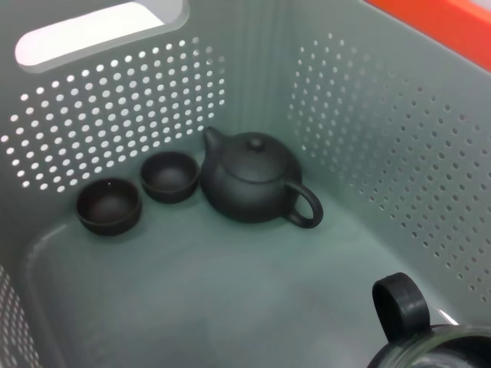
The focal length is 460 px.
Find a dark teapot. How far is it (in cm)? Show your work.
Pixel: (251, 174)
Opposite edges: (201, 172), (301, 181)
Size in pixels = sqrt((301 - 201)**2 + (181 - 172)**2) = 100 px
Actual size ~ 8.2 cm
Depth = focal length * actual size / size in pixels = 460 * 8.2 / 100 = 37.7 cm
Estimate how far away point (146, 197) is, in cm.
39.2
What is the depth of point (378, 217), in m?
0.371
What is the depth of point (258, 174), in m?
0.361
